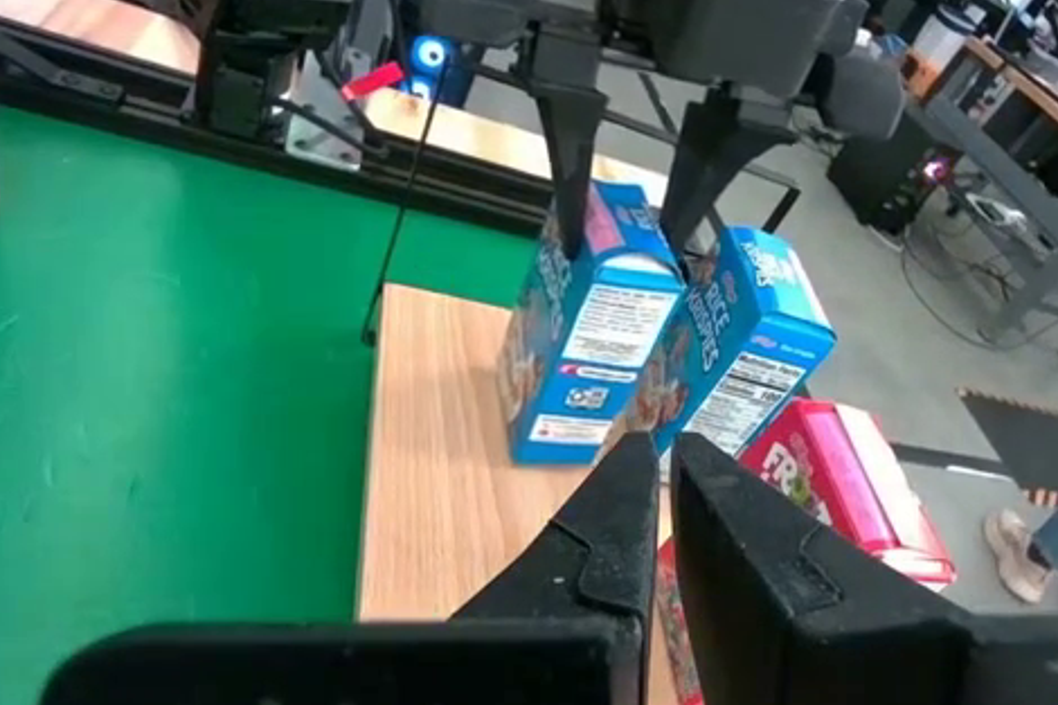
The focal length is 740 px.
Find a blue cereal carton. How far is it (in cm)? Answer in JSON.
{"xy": [599, 298], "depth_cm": 28.9}
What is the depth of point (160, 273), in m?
0.405
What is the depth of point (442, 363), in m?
0.385
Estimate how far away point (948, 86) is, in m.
3.594
